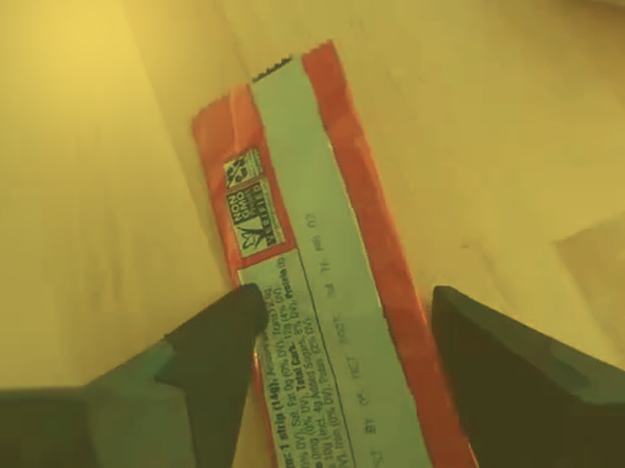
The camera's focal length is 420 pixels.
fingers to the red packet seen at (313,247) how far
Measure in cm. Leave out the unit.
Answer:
2.1
